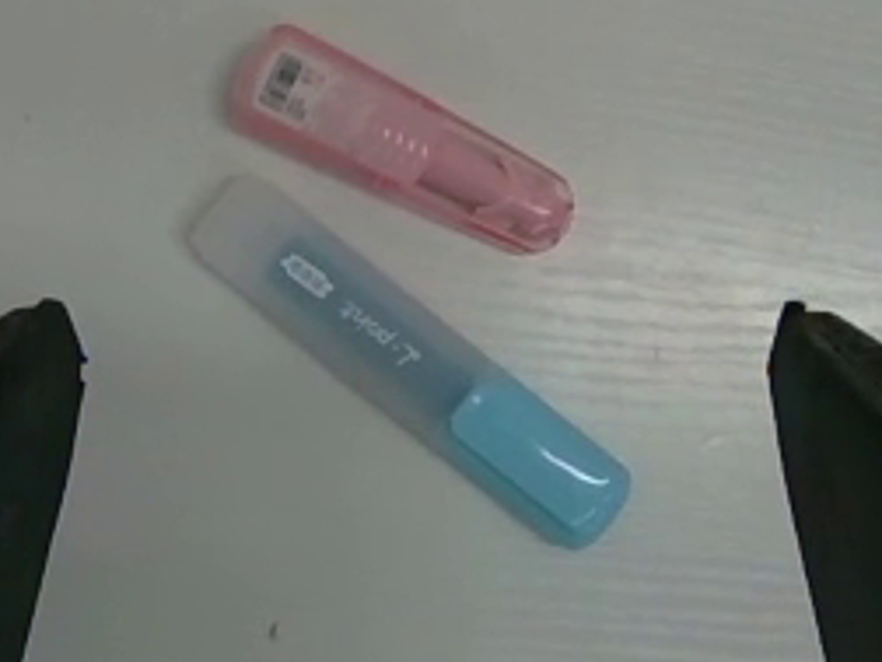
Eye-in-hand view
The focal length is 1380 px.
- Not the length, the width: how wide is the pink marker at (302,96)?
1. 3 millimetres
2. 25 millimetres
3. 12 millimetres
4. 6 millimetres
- 2
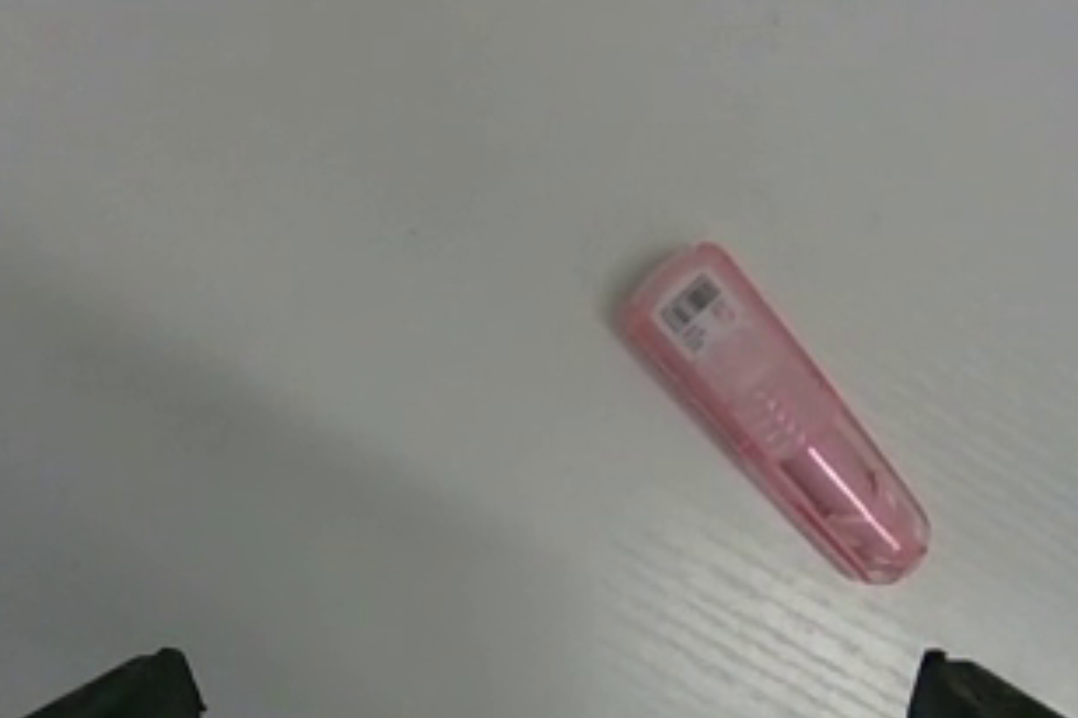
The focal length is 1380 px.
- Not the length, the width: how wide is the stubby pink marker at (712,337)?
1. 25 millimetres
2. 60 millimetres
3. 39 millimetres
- 1
